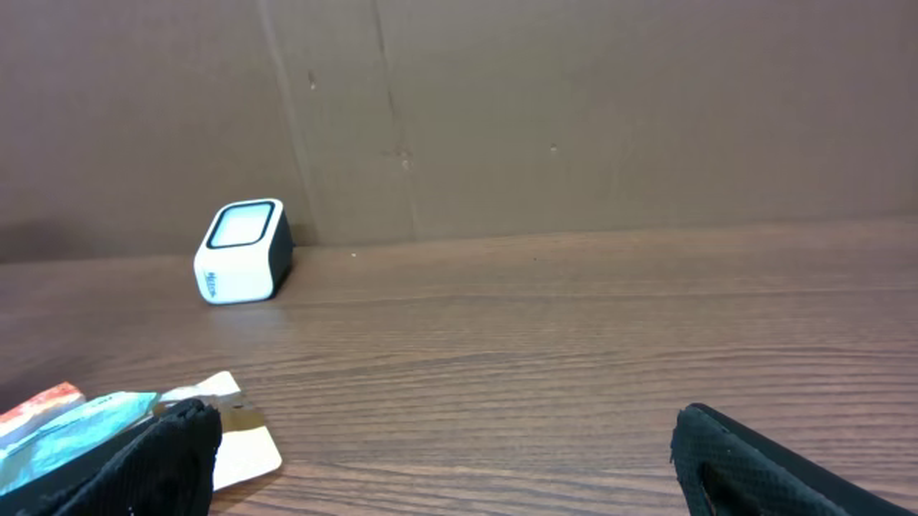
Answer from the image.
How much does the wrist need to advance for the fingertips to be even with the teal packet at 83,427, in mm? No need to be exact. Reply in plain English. Counting only the direction the gripper points, the teal packet at 83,427 is ahead of the jaw tips by 162 mm.
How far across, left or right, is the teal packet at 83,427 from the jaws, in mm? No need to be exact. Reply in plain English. Taken left-right from the claw, the teal packet at 83,427 is located 252 mm left.
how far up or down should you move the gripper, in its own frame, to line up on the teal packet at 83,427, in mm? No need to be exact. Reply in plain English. In end-effector coordinates, the vertical delta from the gripper's pointing axis to the teal packet at 83,427 is 164 mm down.
